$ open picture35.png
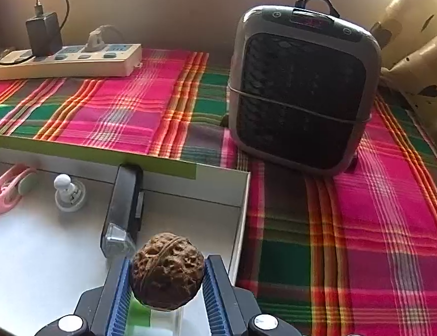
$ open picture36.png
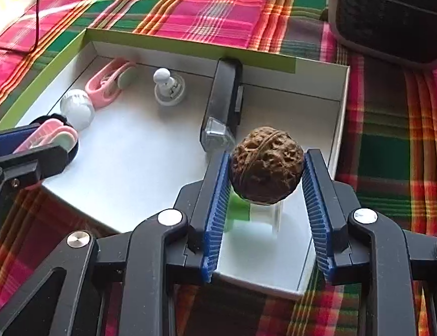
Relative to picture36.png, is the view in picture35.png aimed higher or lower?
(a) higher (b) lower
a

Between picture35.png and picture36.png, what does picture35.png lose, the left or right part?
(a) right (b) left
b

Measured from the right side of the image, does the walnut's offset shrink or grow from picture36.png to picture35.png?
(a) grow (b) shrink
a

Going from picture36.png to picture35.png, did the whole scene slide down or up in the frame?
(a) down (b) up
a

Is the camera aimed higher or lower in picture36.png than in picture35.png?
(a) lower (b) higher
a

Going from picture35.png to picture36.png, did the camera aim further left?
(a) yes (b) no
a

